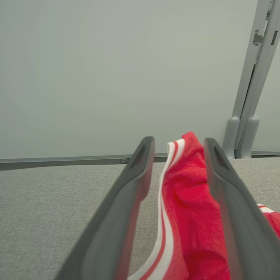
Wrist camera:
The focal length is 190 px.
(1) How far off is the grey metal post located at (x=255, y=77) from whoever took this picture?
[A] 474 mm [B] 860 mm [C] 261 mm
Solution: [A]
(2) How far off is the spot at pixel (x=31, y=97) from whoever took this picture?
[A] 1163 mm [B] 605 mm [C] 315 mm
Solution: [B]
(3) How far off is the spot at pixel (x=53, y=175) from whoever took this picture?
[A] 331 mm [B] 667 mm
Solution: [A]
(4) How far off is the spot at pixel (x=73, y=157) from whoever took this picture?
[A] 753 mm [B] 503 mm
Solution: [A]
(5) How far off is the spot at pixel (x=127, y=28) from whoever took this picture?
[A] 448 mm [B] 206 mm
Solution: [A]
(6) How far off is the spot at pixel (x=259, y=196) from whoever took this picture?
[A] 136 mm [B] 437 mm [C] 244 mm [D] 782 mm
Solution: [C]
